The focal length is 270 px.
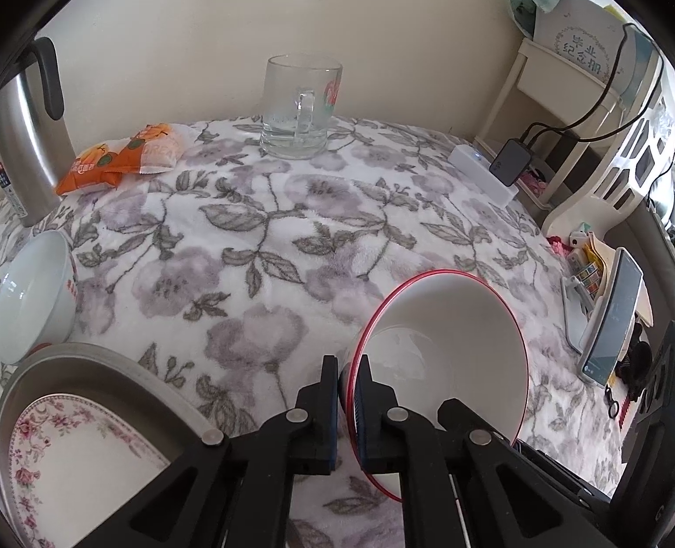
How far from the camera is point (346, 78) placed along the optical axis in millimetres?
357

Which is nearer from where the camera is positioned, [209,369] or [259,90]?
[209,369]

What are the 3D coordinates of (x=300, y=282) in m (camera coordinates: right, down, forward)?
(-0.028, 0.006, 0.200)

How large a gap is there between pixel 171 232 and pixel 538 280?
40.1cm

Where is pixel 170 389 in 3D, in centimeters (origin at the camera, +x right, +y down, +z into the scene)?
(-7.2, 4.7, 9.1)

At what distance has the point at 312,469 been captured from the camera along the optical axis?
0.06 metres

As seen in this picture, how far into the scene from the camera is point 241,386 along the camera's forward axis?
0.498ft

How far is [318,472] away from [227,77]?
0.46 metres

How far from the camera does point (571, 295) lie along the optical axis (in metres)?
0.27

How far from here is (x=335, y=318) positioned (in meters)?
0.19

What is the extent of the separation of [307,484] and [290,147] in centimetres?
30.9

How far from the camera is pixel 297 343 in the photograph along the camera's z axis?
175 millimetres

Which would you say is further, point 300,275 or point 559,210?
point 559,210

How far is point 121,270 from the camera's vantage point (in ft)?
0.57

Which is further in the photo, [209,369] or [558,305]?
[558,305]

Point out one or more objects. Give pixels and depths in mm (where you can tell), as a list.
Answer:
- stand (575, 314)
- metal pan (101, 361)
- steel kettle (26, 137)
- glass mug (298, 110)
- flower-patterned plate (80, 439)
- white power strip (482, 172): 333 mm

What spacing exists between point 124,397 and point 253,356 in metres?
0.09

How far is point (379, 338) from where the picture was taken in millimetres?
164
